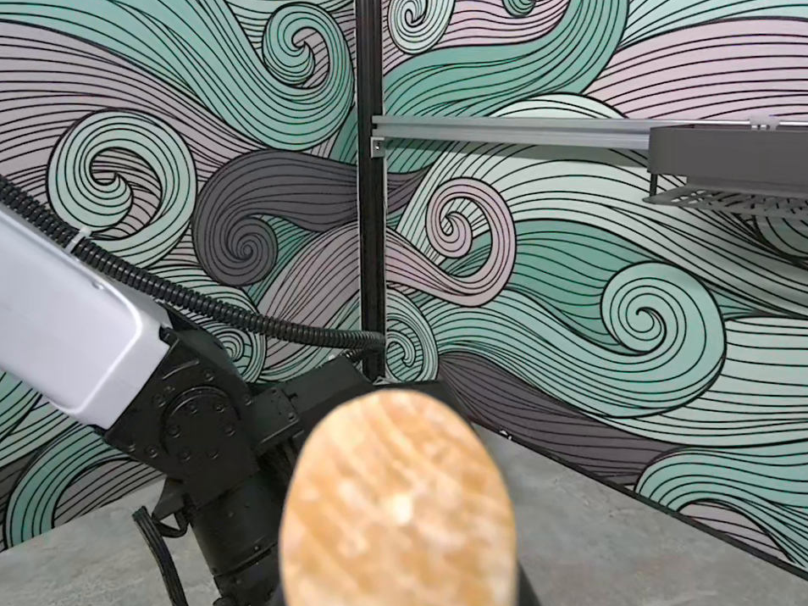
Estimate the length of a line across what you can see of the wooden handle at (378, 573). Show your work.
Physical size ≈ 2.7 cm
Edge pixels: (282, 573), (516, 573)
Apparent size = 516 - 282 = 234 px
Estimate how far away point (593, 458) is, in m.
0.727
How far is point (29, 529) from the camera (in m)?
0.637
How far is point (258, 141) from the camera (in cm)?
79.0
